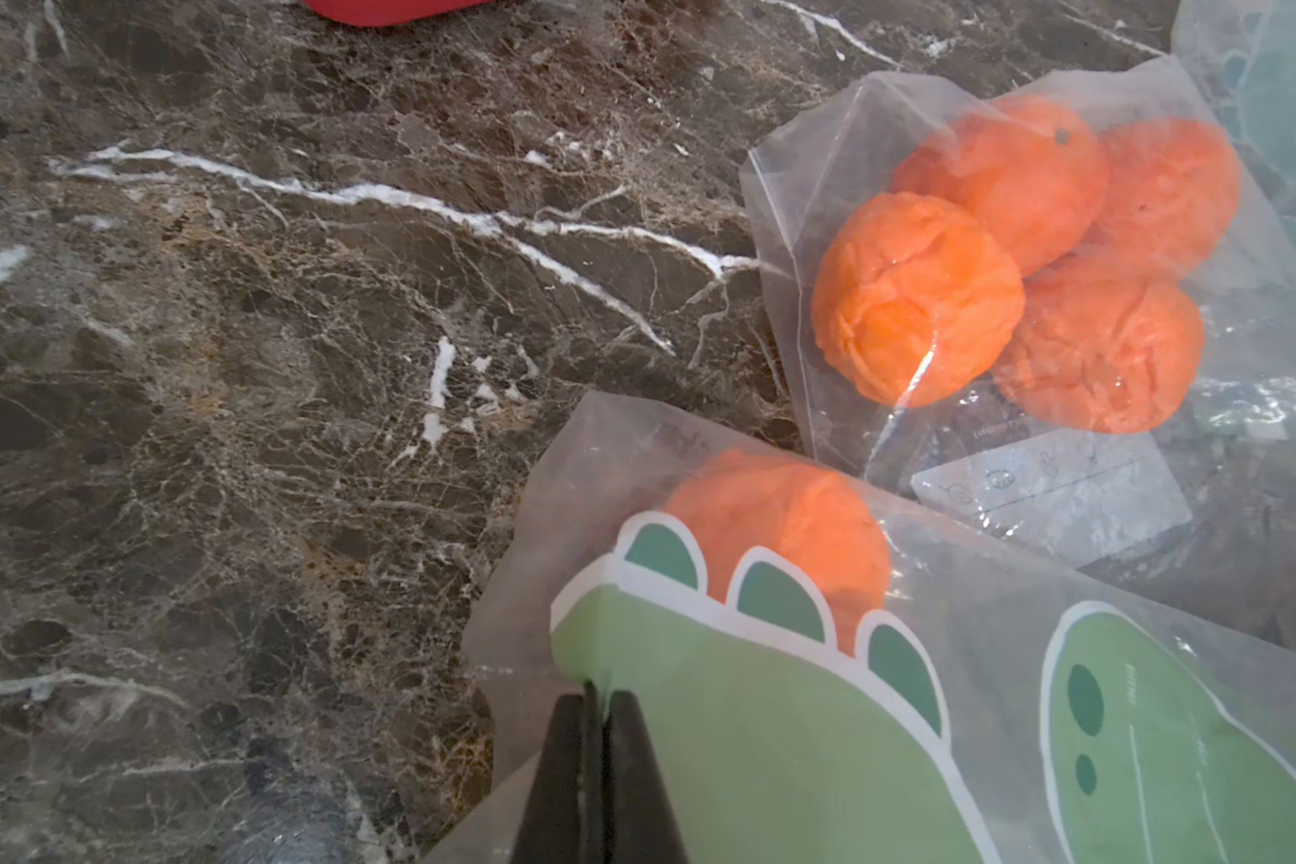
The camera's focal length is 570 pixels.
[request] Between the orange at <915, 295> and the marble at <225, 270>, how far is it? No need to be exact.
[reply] about 243mm
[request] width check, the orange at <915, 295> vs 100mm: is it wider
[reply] no
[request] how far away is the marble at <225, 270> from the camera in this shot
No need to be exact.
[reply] about 205mm
